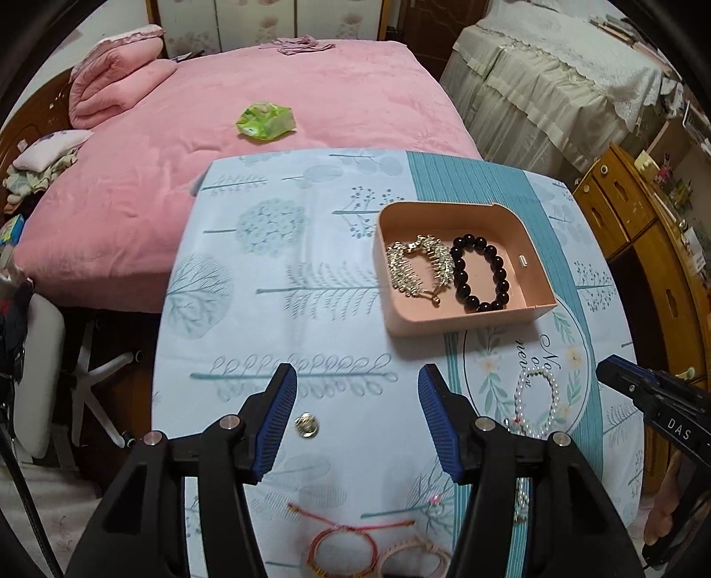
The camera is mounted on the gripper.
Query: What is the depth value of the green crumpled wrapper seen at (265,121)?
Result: 52.0cm
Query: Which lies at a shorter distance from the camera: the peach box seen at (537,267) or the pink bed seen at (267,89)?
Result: the peach box
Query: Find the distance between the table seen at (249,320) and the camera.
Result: 25.0cm
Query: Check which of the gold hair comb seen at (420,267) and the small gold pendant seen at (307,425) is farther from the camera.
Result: the gold hair comb
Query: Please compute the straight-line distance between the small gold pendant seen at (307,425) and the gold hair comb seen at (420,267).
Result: 19.2cm
